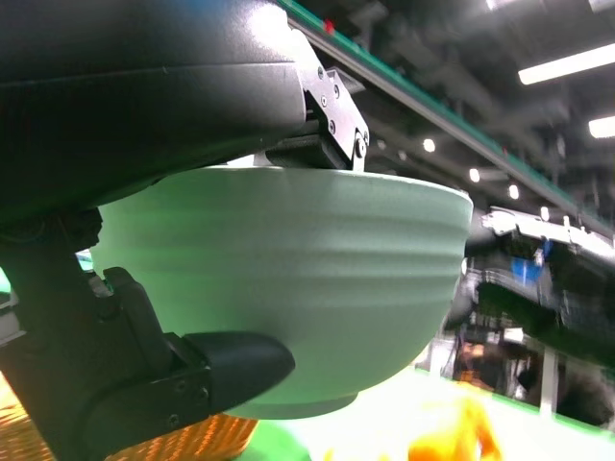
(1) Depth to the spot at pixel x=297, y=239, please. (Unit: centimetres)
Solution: 10.8 cm from the camera.
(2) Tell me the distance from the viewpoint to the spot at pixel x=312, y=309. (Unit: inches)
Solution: About 4.4 in.
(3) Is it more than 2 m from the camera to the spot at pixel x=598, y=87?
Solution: yes
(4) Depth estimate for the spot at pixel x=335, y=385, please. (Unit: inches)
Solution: 5.0 in or so.
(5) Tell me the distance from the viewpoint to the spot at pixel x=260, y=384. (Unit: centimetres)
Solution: The camera is 9.7 cm from the spot at pixel x=260, y=384.
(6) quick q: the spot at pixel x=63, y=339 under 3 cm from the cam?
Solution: no
